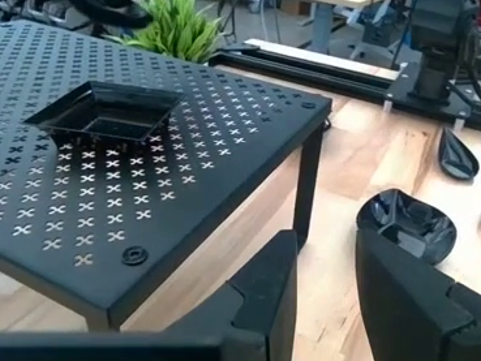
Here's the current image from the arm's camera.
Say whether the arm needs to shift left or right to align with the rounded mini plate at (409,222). Looks like right.
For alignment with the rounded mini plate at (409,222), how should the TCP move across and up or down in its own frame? Move the gripper 3.8 inches to the right and 4.4 inches down.
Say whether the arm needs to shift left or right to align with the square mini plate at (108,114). Looks like left.
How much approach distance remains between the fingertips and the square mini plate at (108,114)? Estimated 5.9 inches.
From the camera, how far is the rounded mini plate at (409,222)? Its depth is about 15.0 inches.
